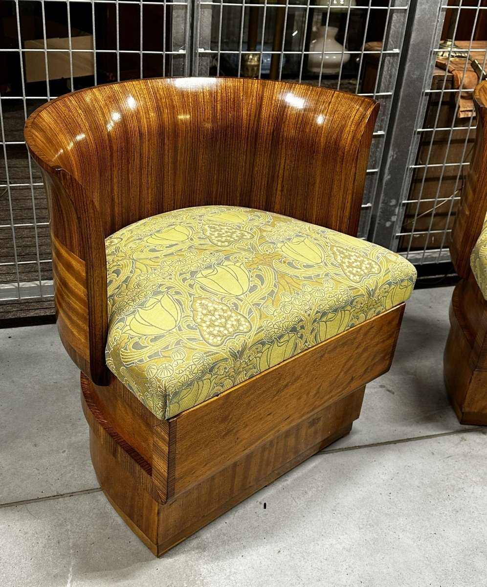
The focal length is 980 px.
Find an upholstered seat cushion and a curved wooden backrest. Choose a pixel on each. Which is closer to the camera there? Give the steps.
Upholstered seat cushion: at (232, 297), depth ≈ 149.9 cm
Curved wooden backrest: at (187, 168), depth ≈ 177.8 cm
Comparison: 149.9 < 177.8
Closer to the camera: upholstered seat cushion
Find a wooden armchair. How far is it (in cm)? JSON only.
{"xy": [211, 282], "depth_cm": 152.2}
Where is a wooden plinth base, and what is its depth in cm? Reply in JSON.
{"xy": [229, 434], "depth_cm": 151.0}
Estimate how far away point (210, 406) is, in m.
1.45
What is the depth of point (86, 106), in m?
1.60
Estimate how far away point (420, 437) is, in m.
1.91
